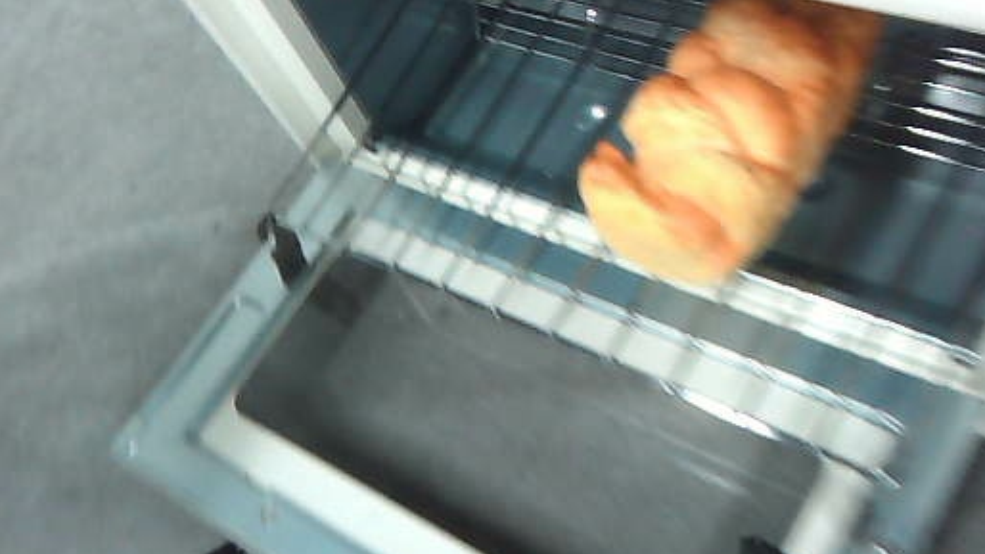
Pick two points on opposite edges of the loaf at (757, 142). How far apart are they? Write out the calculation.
True size ≈ 5.5 cm
Endpoints: (664, 71), (810, 183)
Size in pixels = sqrt((810 - 664)^2 + (183 - 71)^2) = 184 px
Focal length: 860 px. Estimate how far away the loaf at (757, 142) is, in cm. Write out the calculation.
Distance = focal length * true size / size in pixels = 860 * 5.5 / 184 = 25.7 cm
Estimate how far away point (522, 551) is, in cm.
34.3
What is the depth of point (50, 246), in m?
0.493
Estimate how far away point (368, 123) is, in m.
0.384
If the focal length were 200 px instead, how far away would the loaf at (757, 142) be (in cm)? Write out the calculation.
Distance = focal length * true size / size in pixels = 200 * 5.5 / 184 = 6.0 cm
